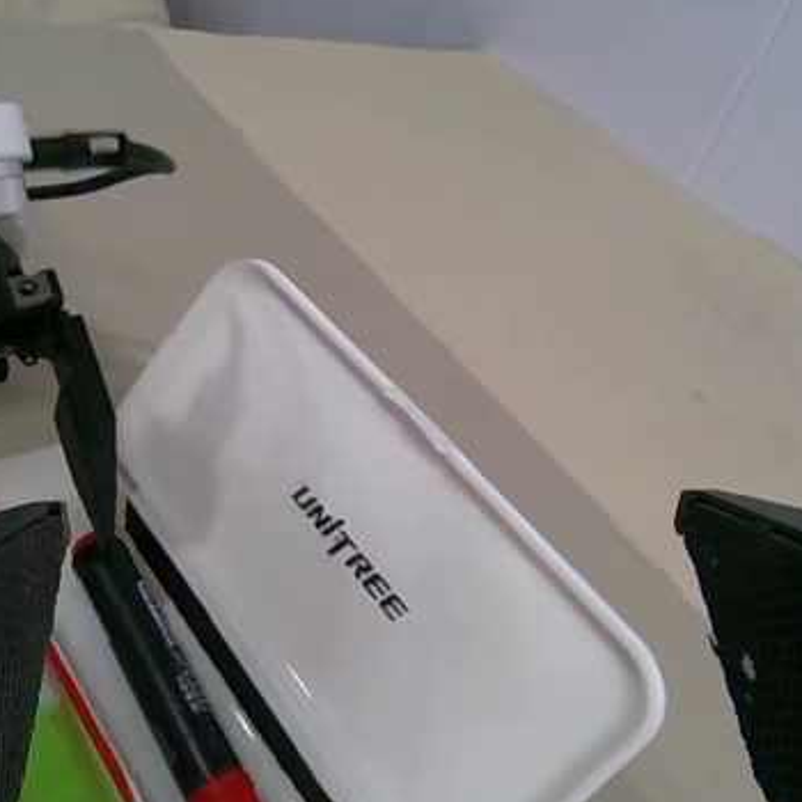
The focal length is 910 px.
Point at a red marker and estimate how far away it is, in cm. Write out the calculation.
Location: (207, 768)
Endpoints: (153, 732), (209, 704)
Size in the image = √((209 - 153)² + (732 - 704)²) = 63 px
Actual size ≈ 1.8 cm
Depth = focal length × actual size / size in the image = 910 × 1.8 / 63 = 26.0 cm
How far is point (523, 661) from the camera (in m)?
0.230
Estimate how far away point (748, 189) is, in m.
0.661
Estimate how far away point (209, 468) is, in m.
0.306
